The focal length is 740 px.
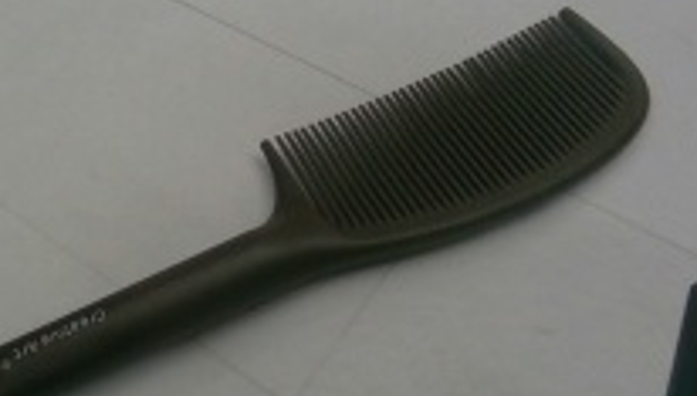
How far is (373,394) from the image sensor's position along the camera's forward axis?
0.612 feet

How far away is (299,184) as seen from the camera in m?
0.21

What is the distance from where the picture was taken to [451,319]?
196mm

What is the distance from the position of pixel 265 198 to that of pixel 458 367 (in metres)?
0.07

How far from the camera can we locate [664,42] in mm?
238

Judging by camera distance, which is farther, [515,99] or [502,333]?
[515,99]

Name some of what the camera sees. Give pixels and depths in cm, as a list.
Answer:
- comb (326, 225): 19.8 cm

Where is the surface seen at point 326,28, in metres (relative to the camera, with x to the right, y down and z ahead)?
(-0.008, -0.054, 0.244)

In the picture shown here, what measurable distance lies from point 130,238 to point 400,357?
0.08 metres

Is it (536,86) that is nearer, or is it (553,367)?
(553,367)

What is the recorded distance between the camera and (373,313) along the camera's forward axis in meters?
0.20

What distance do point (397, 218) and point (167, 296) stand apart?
0.06m

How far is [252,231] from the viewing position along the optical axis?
0.642 ft

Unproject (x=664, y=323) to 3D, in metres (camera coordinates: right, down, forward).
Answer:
(0.078, 0.032, 0.195)

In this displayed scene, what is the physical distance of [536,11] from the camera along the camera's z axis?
24.5 centimetres

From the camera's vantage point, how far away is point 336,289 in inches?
7.90

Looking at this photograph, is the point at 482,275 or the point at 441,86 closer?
the point at 482,275

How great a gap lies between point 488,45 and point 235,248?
0.10m
